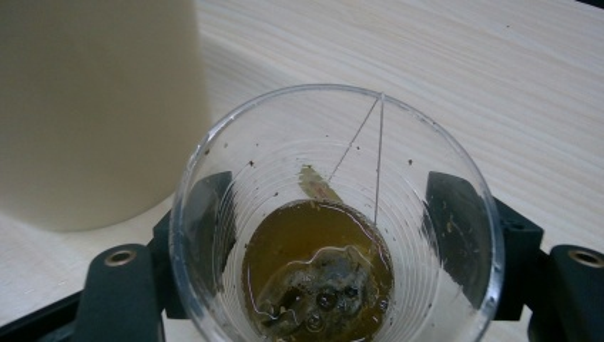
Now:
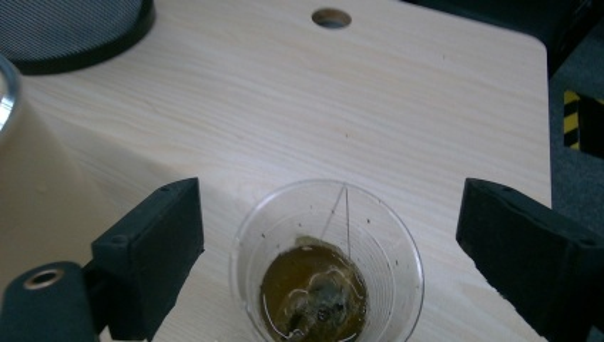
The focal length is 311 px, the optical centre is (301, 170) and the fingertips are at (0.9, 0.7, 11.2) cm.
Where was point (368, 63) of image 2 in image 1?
[416, 23]
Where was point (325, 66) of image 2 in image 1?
[367, 21]
